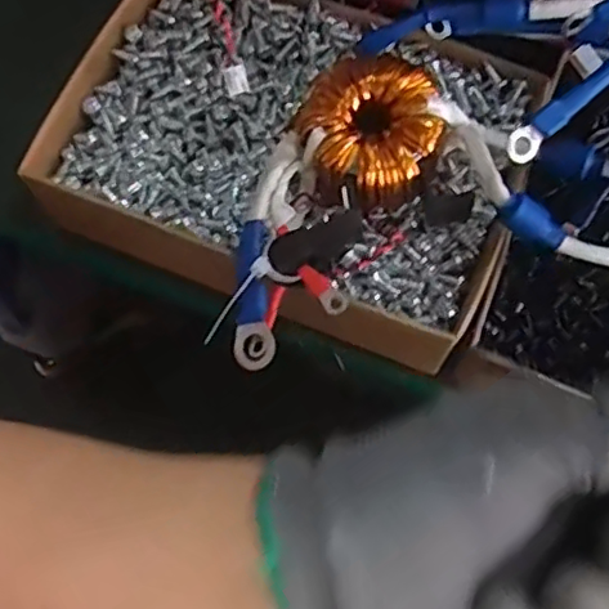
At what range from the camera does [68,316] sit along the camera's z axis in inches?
32.33

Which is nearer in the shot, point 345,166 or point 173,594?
point 173,594

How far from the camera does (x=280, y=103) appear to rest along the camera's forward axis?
33.8cm

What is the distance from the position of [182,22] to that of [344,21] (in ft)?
0.265

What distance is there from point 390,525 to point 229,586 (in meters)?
0.061

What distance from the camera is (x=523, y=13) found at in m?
0.303

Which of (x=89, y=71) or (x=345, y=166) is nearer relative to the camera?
(x=345, y=166)

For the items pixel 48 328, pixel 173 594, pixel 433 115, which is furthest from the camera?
pixel 48 328

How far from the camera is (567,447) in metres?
0.185

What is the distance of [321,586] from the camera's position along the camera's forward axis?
196 millimetres

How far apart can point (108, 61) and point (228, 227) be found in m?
0.108

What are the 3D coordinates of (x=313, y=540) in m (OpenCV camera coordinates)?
(0.002, 0.063, 0.194)

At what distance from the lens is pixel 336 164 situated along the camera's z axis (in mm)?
299

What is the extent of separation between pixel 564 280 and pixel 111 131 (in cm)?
22.0

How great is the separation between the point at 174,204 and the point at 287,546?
0.584ft

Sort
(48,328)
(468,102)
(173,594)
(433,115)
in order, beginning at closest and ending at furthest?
1. (173,594)
2. (433,115)
3. (468,102)
4. (48,328)

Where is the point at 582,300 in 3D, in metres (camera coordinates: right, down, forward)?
(0.123, -0.002, 0.318)

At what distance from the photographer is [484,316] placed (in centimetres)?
30.1

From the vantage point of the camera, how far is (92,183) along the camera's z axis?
1.087 ft

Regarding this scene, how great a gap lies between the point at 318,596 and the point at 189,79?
9.54 inches

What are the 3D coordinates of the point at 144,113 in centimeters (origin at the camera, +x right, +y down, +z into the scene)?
(-7.6, -9.1, 34.2)

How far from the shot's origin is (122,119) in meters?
0.342

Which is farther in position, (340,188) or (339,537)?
(340,188)
